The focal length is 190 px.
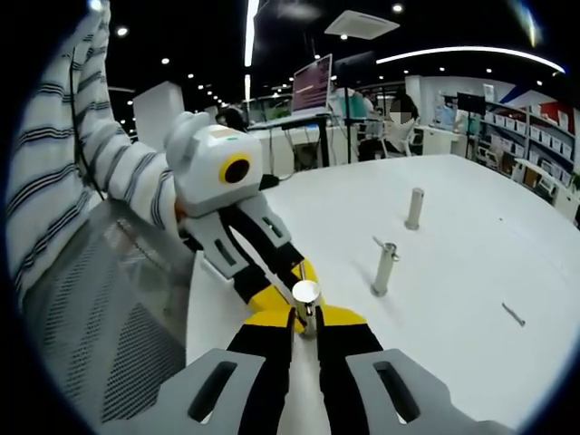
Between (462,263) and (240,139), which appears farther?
(462,263)

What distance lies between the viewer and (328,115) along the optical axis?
1.923 ft

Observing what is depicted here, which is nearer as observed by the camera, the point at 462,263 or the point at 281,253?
the point at 281,253

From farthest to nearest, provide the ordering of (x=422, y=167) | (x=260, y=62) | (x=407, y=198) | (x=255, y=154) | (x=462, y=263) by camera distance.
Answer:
(x=260, y=62) → (x=422, y=167) → (x=407, y=198) → (x=462, y=263) → (x=255, y=154)

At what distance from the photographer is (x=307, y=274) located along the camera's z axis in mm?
160

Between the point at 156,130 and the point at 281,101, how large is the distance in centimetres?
347.0

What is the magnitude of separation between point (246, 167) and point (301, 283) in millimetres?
96

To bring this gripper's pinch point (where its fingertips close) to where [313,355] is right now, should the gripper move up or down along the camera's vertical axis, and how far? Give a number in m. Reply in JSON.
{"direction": "down", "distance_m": 0.054}

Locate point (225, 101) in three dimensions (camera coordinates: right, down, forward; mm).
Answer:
(-2182, -3519, 4575)

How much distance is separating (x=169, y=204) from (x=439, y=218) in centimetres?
40.9

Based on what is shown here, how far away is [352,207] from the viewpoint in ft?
1.15

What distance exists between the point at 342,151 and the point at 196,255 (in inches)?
78.96

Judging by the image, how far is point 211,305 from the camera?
19.1 centimetres

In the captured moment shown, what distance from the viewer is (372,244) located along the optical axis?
0.842 feet

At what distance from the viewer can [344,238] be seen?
0.28m

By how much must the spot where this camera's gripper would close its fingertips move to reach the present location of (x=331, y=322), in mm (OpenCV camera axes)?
(12, -10, -37)

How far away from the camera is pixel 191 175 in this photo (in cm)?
12.2

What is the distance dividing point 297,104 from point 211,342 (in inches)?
36.46

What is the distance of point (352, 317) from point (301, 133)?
2.02 meters

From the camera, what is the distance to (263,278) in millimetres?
140

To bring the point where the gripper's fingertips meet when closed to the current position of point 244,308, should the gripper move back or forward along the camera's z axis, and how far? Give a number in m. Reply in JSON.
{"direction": "forward", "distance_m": 0.062}

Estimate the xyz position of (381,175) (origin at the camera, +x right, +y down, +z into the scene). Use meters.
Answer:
(0.234, -0.130, 0.498)

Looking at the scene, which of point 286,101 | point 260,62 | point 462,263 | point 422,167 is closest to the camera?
point 462,263

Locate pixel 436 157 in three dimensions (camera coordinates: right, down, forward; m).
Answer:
(0.637, -0.298, 0.693)

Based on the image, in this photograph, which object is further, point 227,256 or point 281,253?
point 281,253

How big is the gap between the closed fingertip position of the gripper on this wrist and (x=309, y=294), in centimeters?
1.2

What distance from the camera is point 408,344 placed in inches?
4.98
